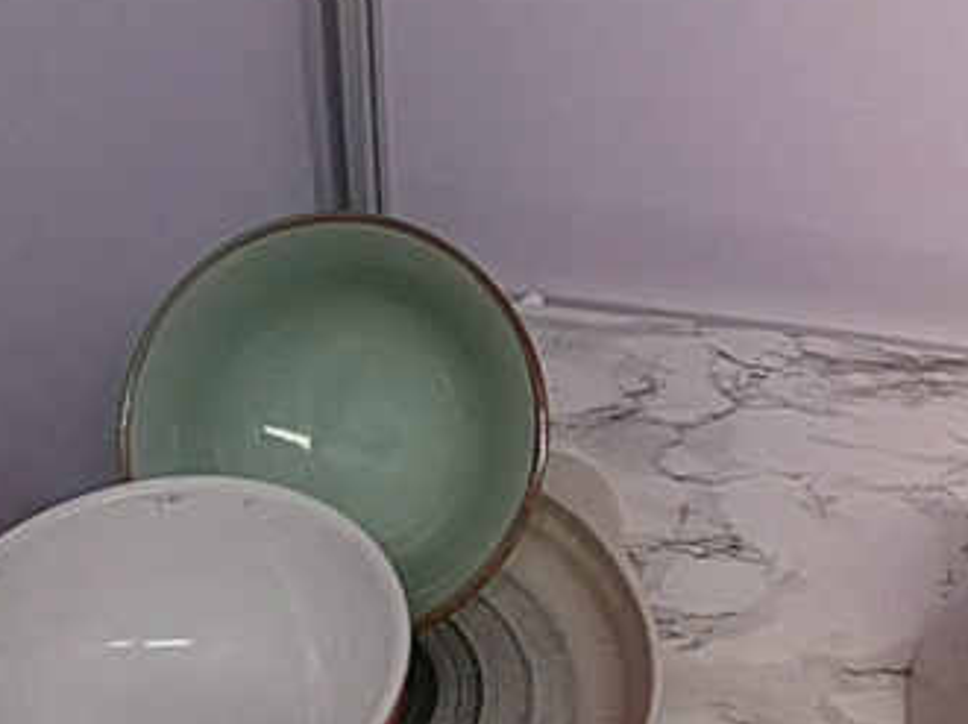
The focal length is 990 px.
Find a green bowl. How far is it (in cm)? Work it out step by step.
Location: (341, 362)
Endpoints: (167, 299), (535, 487)
Span in pixels = √((535 - 167)² + (487 - 299)²) = 413 px
Real span ≈ 11.6 cm
Distance = focal length · real span / span in pixels = 990 · 11.6 / 413 = 27.8 cm
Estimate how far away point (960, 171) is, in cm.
42.6
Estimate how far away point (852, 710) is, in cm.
26.3
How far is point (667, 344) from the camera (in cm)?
43.9
